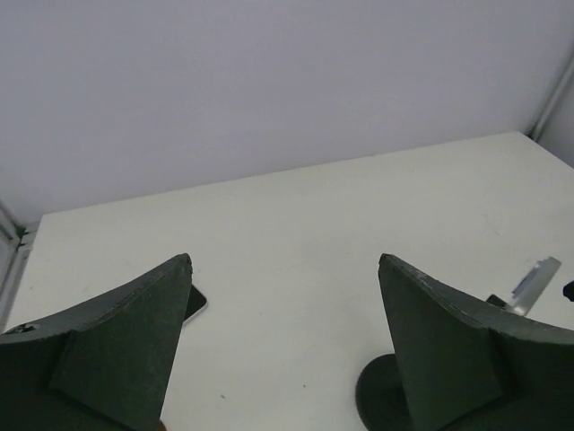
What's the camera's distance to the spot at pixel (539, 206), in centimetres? 67.3 cm.
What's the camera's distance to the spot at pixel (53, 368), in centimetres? 6.3 cm.
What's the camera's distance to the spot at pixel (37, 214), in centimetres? 67.3 cm.
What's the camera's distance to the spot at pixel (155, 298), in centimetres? 10.9 cm.
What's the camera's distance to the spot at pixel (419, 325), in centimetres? 10.4 cm.
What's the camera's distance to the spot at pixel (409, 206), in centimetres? 67.8 cm.
